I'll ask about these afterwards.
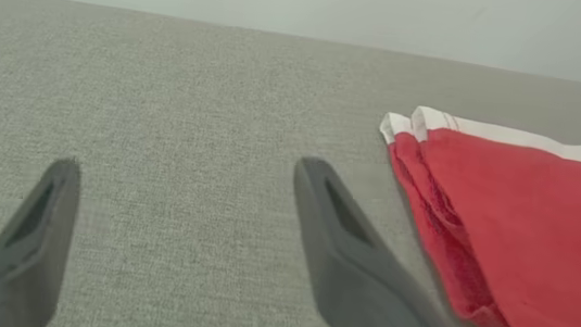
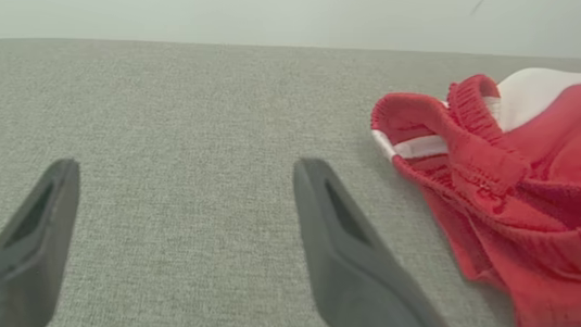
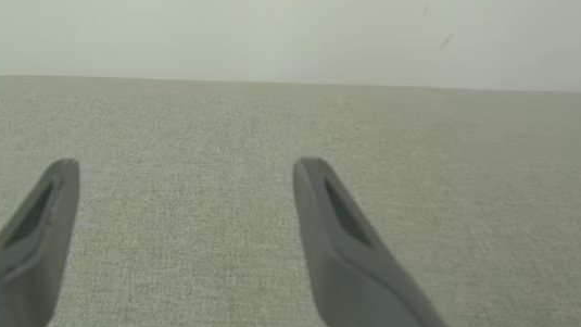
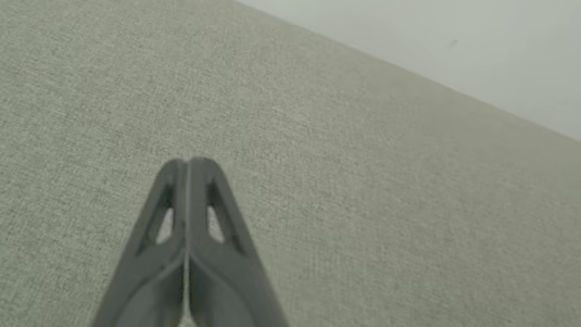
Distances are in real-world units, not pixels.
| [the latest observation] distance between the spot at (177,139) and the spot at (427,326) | 14.2 centimetres |
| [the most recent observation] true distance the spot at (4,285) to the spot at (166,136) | 11.0 centimetres |
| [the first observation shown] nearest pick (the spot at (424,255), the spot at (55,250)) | the spot at (55,250) |
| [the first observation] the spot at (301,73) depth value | 37.7 centimetres |
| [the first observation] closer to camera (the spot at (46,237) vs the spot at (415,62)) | the spot at (46,237) |
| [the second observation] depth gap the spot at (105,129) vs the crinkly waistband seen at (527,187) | 7.0 centimetres |
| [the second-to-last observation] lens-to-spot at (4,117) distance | 38.4 centimetres |
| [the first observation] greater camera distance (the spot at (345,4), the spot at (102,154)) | the spot at (345,4) |
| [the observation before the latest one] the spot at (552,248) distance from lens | 31.1 centimetres |
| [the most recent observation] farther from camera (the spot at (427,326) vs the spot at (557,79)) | the spot at (557,79) |
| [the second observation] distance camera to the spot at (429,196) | 28.4 centimetres |
